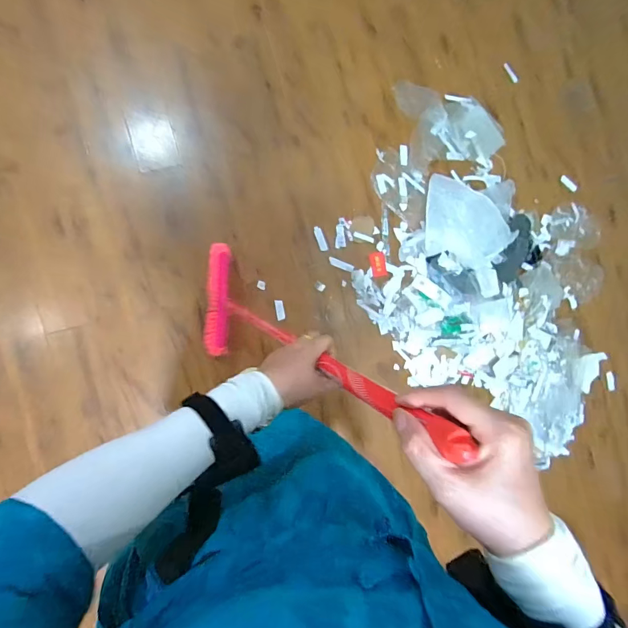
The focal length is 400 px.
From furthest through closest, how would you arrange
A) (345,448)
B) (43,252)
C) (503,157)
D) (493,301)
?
(503,157) → (493,301) → (43,252) → (345,448)

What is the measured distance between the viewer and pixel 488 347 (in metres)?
1.364

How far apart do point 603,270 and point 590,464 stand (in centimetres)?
72.6

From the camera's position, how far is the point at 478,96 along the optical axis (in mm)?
1474

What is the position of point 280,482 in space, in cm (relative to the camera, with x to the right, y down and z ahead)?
(-3.9, 19.3, 45.3)

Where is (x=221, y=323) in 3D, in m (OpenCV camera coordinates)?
(-0.278, 0.030, 1.187)

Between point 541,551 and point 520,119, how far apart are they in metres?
1.579

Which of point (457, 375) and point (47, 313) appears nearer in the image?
point (47, 313)

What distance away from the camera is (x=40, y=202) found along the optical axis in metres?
1.175

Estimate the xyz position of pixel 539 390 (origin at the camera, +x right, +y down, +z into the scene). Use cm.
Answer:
(81.0, 27.3, 141.8)

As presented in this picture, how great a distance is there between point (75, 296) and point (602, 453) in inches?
74.17

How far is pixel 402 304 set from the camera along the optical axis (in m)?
1.371

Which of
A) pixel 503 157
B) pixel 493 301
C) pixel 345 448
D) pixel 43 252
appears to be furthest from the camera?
pixel 503 157

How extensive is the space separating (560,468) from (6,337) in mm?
1893

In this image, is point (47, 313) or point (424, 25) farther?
point (424, 25)

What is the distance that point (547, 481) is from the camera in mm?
1463

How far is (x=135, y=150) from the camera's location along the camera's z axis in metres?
1.223

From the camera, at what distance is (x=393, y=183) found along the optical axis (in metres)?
1.380

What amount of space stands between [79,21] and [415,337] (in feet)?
4.803

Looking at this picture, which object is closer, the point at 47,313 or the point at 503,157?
the point at 47,313

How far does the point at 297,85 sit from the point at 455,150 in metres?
0.601

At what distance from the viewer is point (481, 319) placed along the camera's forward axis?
133.8cm

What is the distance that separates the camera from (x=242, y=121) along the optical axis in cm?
129.9
